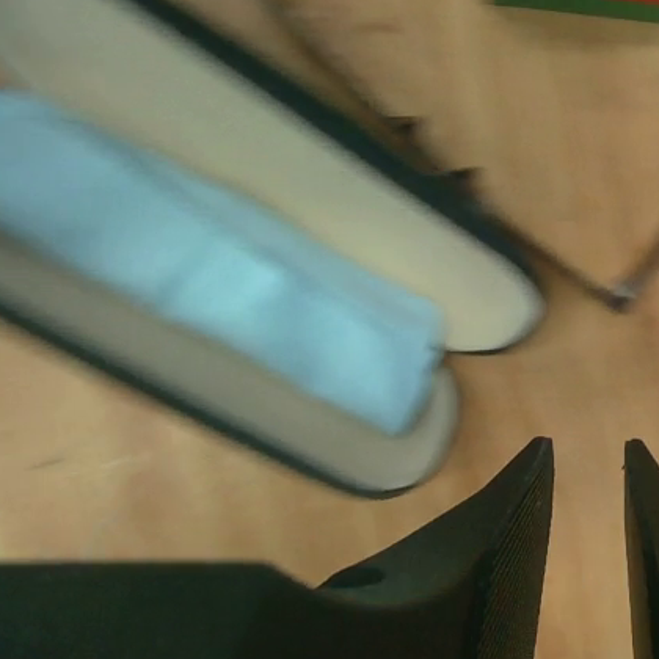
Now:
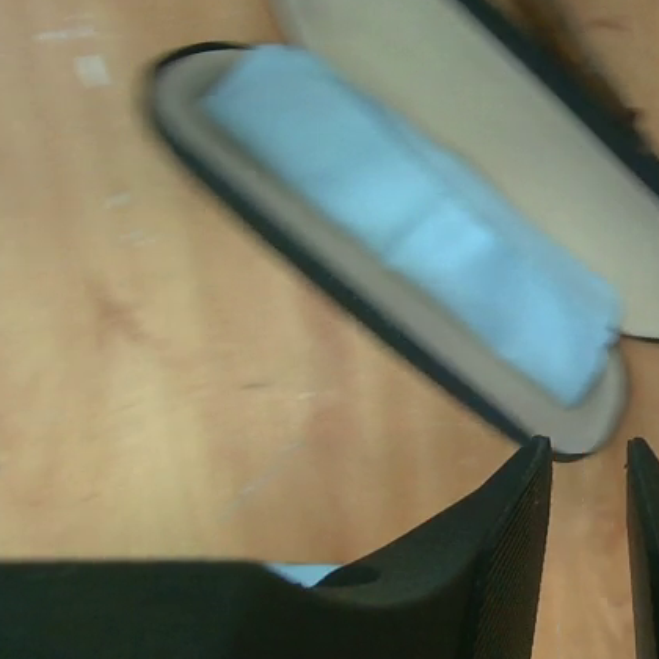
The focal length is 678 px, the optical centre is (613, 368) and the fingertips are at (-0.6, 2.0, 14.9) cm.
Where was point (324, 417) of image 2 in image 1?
[138, 483]
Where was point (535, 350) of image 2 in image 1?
[352, 382]
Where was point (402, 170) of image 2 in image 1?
[163, 212]
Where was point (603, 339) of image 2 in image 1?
[424, 360]
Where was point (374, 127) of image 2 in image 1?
[121, 170]
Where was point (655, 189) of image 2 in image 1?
[436, 206]
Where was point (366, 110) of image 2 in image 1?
[108, 152]
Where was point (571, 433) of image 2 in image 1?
[398, 465]
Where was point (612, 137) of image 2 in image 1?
[375, 155]
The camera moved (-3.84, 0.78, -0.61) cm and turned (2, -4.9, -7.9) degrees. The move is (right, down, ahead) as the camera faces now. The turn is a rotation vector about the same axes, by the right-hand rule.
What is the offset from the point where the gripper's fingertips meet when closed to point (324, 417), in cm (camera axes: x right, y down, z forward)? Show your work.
Match in image 1: (138, 483)
Lens distortion: small
Without the rotation = (138, 483) rotated by (-2, 4.9, 7.9) degrees = (206, 441)
Shift in x = 206 - 324 = -118 px
Pixels from centre = 206 - 613 = -407 px
Depth = (focal length * move right - pixels from centre * move ahead) / shift = (678 * (-3.84) - (-407) * (-0.61)) / (-118) = (-2603.52 - 248.27) / (-118) = -2851.79 / (-118) = 24.2 cm
Right of the camera = (x - centre x) * depth / focal length = (324 - 613) * 24.2 / 678 = -10.3 cm
Down from the camera = (y - centre y) * depth / focal length = (417 - 368) * 24.2 / 678 = 1.7 cm
Offset = (right, down, depth) - fingertips = (-10.3, 1.7, 24.2) - (-0.6, 2.0, 14.9) = (-9.7, -0.3, 9.3) cm
Between the fingers? no
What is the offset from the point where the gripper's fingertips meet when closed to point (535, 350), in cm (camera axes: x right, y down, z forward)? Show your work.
Match in image 1: (352, 382)
Lens distortion: small
Without the rotation = (352, 382) rotated by (-2, 4.9, 7.9) degrees = (415, 374)
Shift in x = 415 - 535 = -120 px
Pixels from centre = 415 - 613 = -198 px
Depth = (focal length * move right - pixels from centre * move ahead) / shift = (678 * (-3.84) - (-198) * (-0.61)) / (-120) = (-2603.52 - 120.78) / (-120) = -2724.3 / (-120) = 22.7 cm
Right of the camera = (x - centre x) * depth / focal length = (535 - 613) * 22.7 / 678 = -2.6 cm
Down from the camera = (y - centre y) * depth / focal length = (350 - 368) * 22.7 / 678 = -0.6 cm
Offset = (right, down, depth) - fingertips = (-2.6, -0.6, 22.7) - (-0.6, 2.0, 14.9) = (-2.0, -2.6, 7.8) cm
Between the fingers? no
